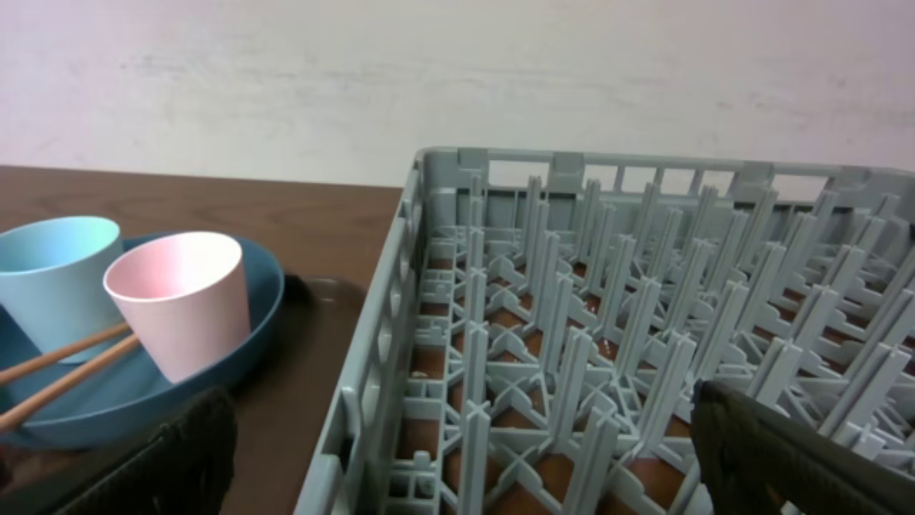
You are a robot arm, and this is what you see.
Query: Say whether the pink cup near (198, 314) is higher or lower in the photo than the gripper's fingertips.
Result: higher
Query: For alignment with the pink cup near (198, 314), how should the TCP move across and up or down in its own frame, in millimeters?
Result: 148 mm to the left and 70 mm down
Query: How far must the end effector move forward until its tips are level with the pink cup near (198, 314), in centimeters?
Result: 15.5 cm
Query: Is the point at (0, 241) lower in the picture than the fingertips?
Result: no
